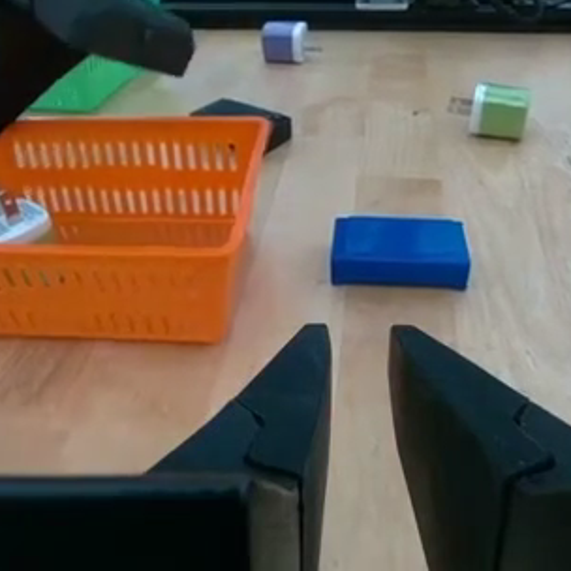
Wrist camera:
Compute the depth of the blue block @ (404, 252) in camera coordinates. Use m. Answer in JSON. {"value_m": 0.275}
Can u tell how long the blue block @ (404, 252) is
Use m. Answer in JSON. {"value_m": 0.060}
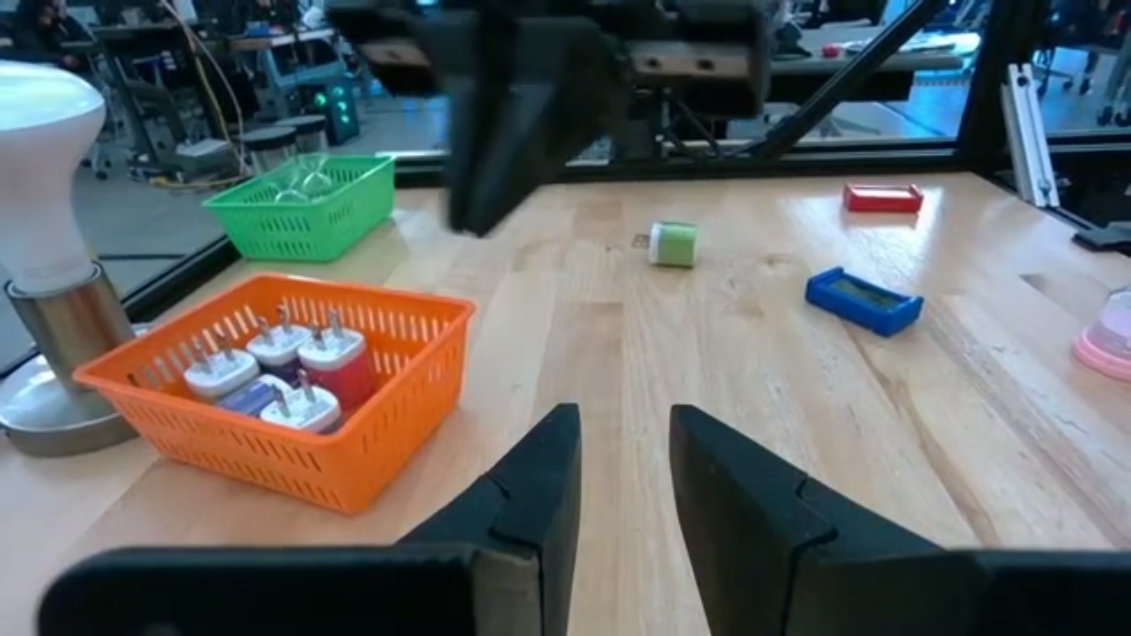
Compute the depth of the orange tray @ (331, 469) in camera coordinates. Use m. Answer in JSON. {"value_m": 0.224}
